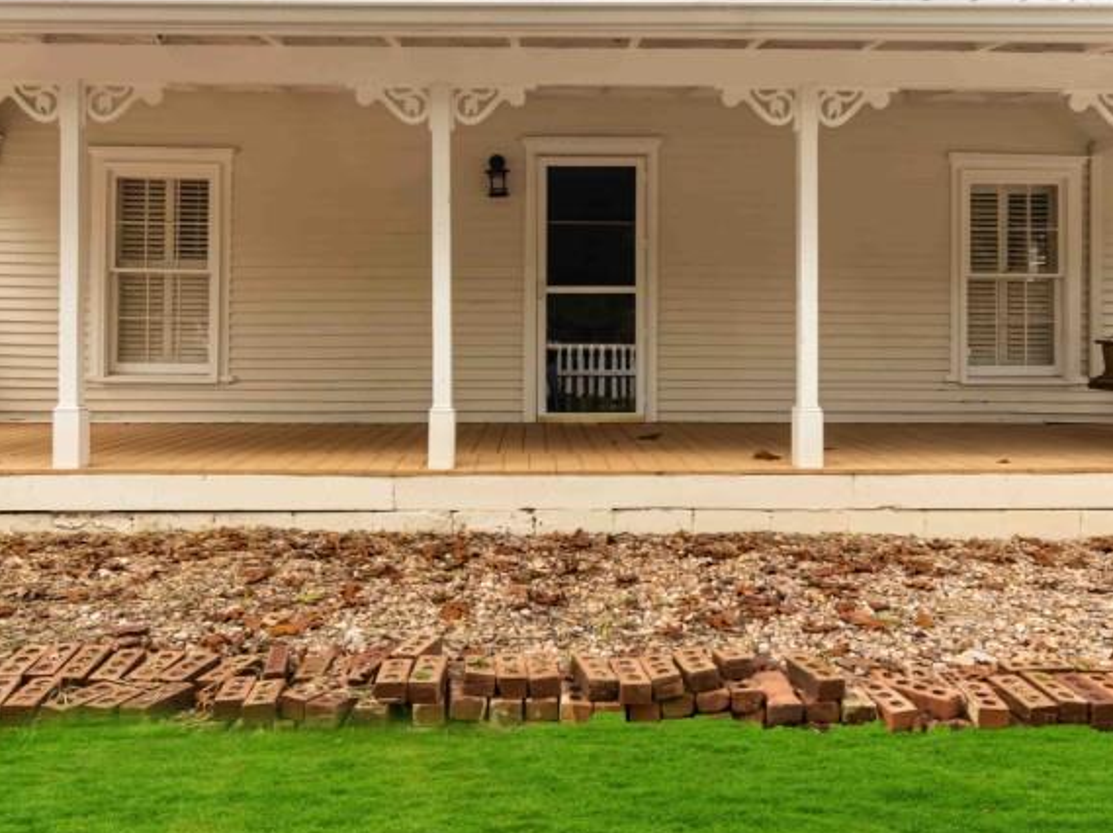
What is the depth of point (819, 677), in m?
3.328
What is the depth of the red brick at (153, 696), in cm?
338.9
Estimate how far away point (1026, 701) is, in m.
3.270
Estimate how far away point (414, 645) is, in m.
3.938
